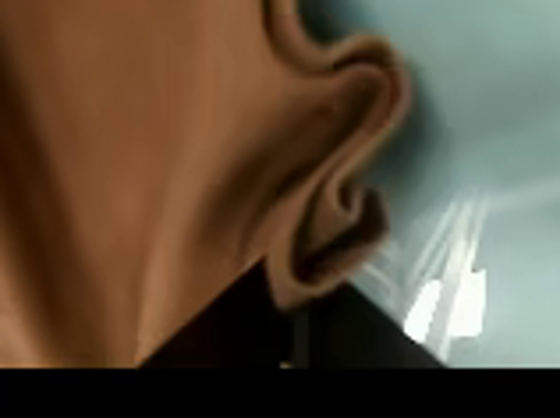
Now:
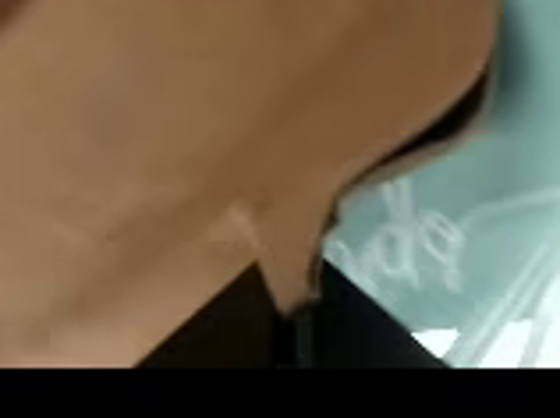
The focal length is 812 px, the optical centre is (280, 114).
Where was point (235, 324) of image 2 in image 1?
on the gripper
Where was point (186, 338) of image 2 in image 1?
on the gripper
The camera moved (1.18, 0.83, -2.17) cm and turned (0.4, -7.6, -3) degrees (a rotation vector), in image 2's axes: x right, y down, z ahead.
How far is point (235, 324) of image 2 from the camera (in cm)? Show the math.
In image 1: it moves with the camera, so can't triangulate
Depth ~ 14.9 cm
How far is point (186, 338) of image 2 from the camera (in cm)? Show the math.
In image 1: it moves with the camera, so can't triangulate
Depth ~ 14.2 cm
